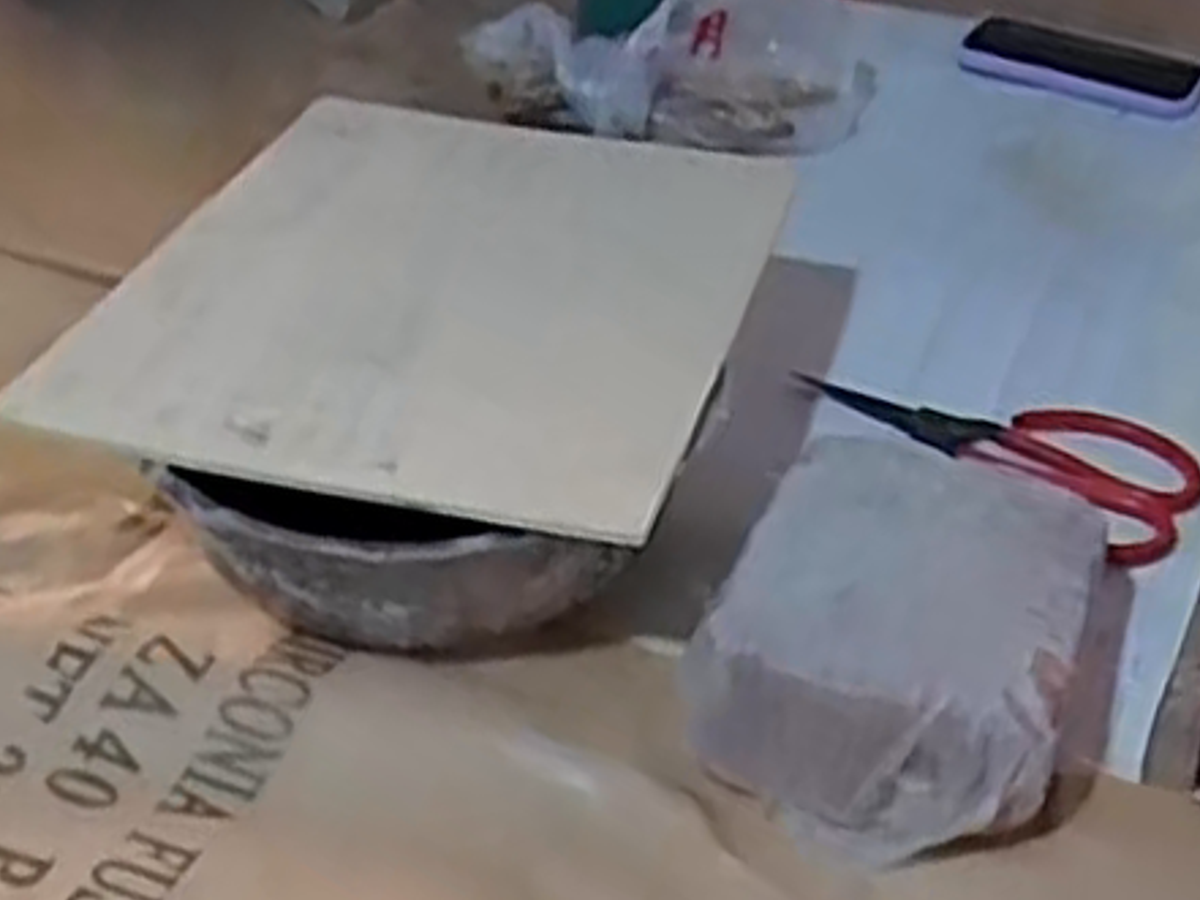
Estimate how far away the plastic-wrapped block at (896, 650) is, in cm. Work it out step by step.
Opposite edges: (973, 459), (854, 861)
Physical size ≈ 14.4 cm
Size in the image = √((973 − 854)² + (861 − 459)²) = 419 px
Focal length ≈ 1620 px
Distance from the camera = focal length × physical size / size in the image = 1620 × 14.4 / 419 = 55.7 cm
